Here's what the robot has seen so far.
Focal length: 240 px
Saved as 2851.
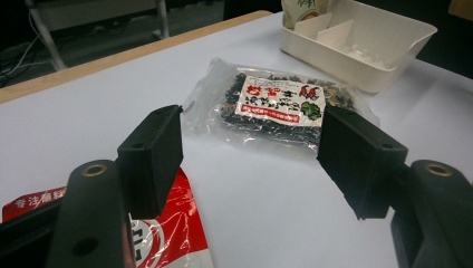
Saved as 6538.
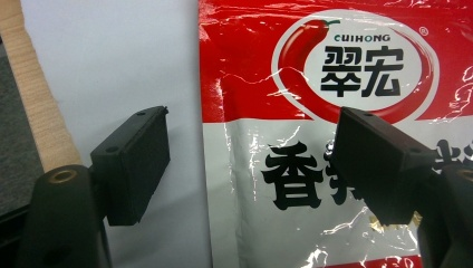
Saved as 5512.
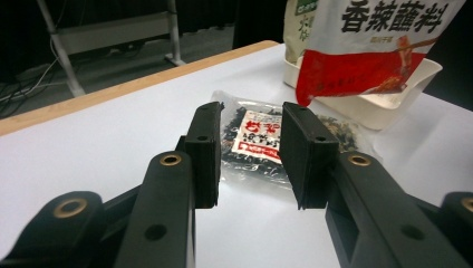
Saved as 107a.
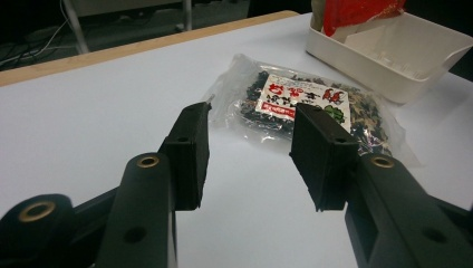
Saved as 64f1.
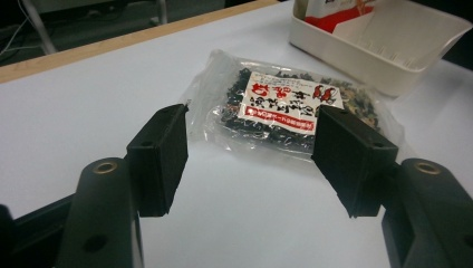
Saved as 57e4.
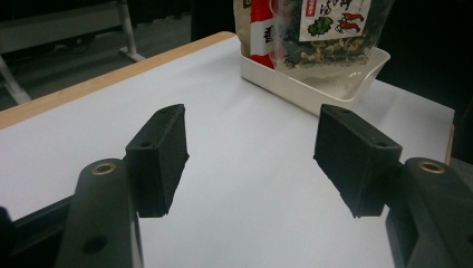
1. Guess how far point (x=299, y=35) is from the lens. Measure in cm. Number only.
37.3
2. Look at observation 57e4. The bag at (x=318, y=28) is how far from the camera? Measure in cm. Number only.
36.4
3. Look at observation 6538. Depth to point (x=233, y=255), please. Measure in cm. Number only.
9.5
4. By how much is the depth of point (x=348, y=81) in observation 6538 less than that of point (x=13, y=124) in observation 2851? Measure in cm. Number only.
18.5
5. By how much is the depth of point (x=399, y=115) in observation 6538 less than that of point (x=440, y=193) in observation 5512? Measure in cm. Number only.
19.2
